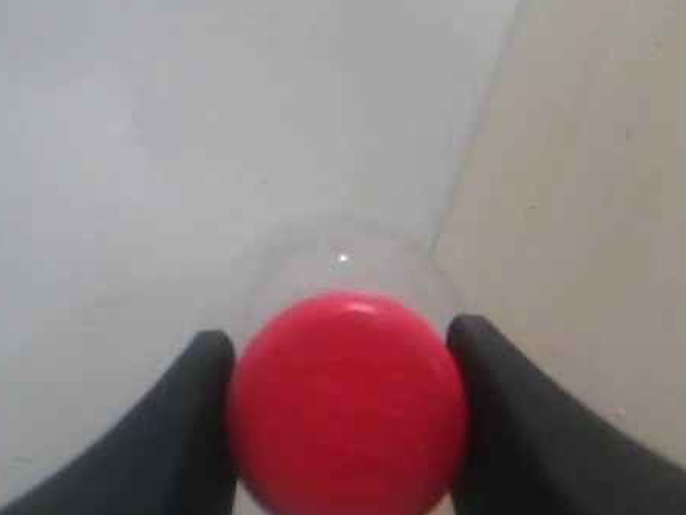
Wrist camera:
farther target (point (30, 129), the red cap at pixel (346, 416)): point (30, 129)
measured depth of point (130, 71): 29.1 centimeters
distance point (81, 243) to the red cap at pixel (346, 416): 22.3 centimeters
